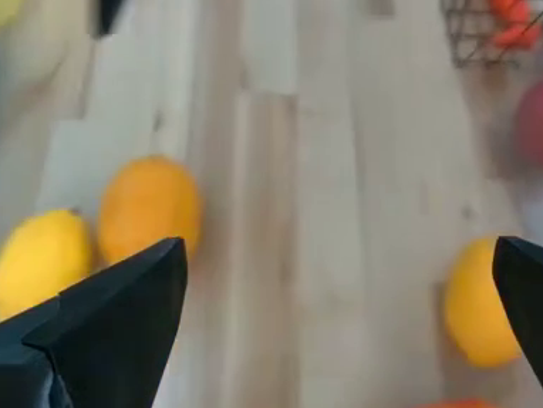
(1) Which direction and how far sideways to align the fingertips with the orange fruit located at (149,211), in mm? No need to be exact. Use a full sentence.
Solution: In the left-right direction, the orange fruit located at (149,211) is displaced from the claw by 94mm left.
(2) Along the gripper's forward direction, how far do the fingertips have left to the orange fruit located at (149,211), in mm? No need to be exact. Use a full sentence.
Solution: Depth-wise, along the approach, the orange fruit located at (149,211) lies in front of the fingers by 139mm.
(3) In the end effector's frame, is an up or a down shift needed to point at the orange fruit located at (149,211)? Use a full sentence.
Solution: For pointing at the orange fruit located at (149,211), the required vertical shift in the gripper frame is down.
